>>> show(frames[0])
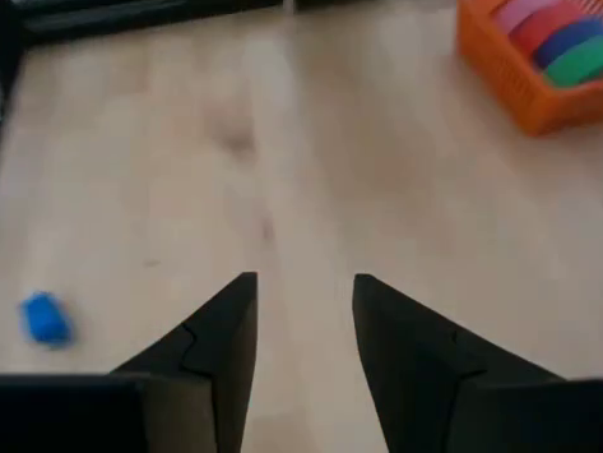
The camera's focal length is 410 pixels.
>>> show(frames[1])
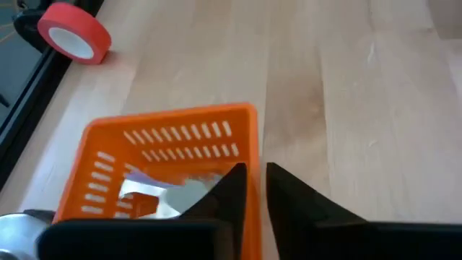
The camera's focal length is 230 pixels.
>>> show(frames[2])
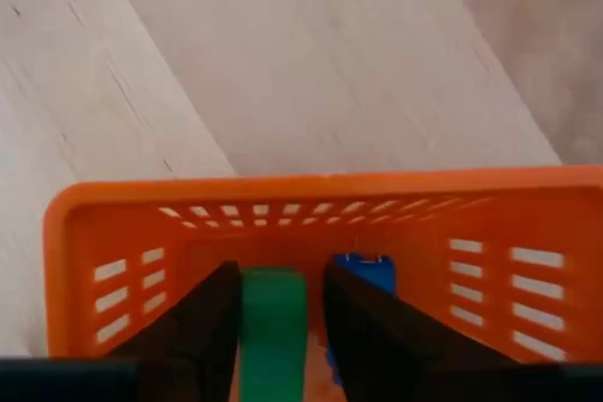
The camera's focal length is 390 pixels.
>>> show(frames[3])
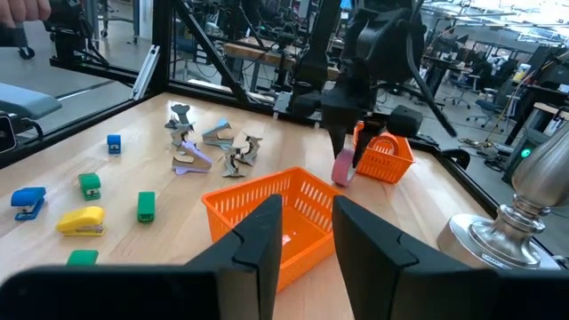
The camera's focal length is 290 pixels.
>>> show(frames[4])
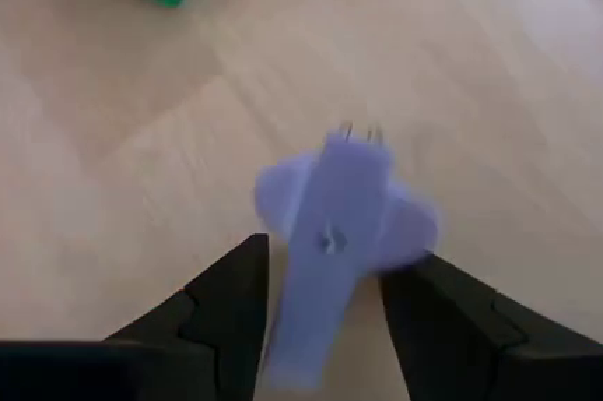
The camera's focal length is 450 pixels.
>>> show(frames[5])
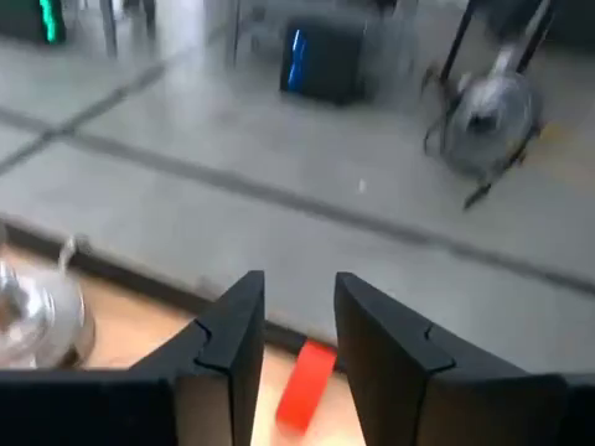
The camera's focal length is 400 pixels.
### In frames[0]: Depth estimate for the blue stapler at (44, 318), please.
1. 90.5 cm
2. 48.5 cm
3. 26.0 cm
3

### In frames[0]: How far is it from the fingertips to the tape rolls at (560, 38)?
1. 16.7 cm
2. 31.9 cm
2

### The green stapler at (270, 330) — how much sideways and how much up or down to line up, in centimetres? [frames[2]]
0.5 cm left, then 0.4 cm down

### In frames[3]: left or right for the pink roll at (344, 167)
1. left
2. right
2

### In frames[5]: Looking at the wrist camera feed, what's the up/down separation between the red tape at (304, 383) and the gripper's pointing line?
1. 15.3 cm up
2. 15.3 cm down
2

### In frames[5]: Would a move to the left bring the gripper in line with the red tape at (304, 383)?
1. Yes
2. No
2

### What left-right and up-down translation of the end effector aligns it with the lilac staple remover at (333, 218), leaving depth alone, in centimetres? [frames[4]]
0.0 cm right, then 1.7 cm up

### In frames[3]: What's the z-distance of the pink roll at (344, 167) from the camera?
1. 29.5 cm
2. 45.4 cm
2

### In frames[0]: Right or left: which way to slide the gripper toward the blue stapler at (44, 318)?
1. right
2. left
2

